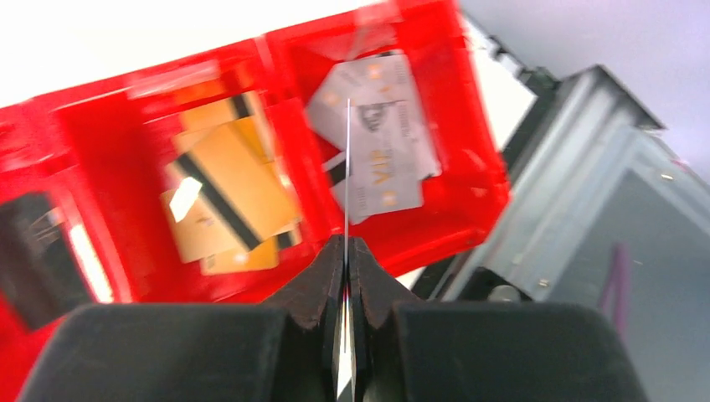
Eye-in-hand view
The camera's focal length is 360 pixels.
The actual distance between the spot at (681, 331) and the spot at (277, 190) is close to 432 mm.
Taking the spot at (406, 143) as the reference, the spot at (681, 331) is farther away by 79 mm.
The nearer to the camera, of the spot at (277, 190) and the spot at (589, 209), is the spot at (277, 190).
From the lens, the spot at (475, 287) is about 319 mm away.
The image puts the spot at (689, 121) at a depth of 311 mm.
